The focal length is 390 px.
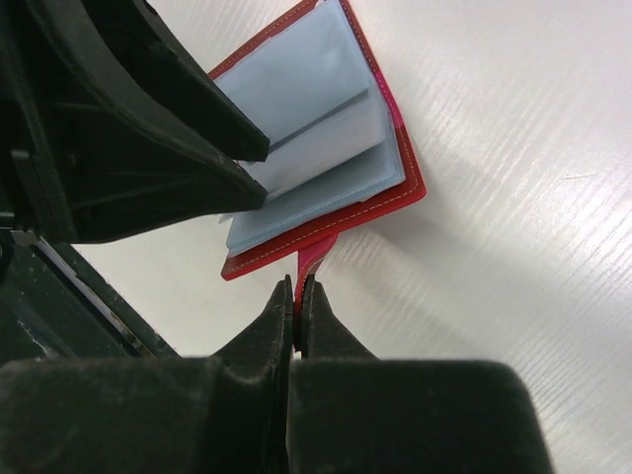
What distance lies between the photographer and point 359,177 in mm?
162

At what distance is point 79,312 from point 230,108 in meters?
0.248

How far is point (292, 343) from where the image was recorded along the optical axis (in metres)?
0.093

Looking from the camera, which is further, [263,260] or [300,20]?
[300,20]

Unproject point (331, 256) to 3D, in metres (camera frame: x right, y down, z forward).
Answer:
(0.007, 0.010, 0.228)

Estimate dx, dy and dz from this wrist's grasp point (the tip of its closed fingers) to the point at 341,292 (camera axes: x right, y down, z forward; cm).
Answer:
(1.9, 1.2, 7.9)

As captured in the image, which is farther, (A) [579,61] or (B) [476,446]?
(A) [579,61]

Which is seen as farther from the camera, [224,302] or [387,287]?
[224,302]

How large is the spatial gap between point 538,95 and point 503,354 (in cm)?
12.8

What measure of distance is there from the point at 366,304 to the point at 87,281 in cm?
23.7

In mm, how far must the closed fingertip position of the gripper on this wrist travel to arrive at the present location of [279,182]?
59

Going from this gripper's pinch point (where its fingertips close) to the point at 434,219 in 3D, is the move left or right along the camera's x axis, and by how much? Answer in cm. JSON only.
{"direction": "right", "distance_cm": 6.7}

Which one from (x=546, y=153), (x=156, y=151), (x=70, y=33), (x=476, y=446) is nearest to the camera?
(x=476, y=446)

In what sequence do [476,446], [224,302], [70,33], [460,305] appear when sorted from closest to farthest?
1. [476,446]
2. [70,33]
3. [460,305]
4. [224,302]

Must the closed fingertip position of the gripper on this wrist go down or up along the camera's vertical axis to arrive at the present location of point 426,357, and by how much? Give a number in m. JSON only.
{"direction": "down", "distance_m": 0.045}

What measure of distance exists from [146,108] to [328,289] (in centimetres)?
14.4

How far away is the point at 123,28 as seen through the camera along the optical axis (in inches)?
5.38

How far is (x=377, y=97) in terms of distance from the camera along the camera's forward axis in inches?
7.76

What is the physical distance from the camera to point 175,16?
0.259 m

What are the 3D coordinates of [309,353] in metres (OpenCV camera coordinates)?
(-0.002, 0.024, 0.082)

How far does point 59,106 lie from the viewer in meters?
0.106

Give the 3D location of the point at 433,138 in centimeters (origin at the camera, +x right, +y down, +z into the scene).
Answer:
(5.9, -5.2, 20.1)

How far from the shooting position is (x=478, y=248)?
0.646 ft

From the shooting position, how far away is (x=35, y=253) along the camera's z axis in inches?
13.30

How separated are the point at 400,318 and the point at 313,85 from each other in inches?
5.44

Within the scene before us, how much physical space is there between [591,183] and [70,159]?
211 millimetres

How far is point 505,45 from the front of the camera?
0.609ft
